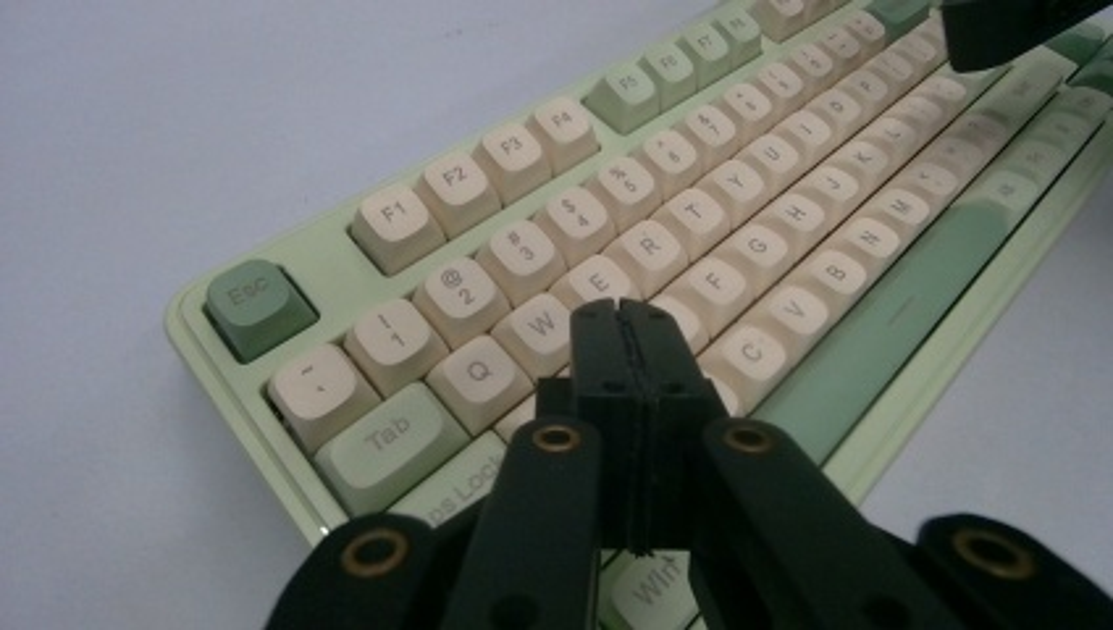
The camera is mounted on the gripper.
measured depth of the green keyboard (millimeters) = 166
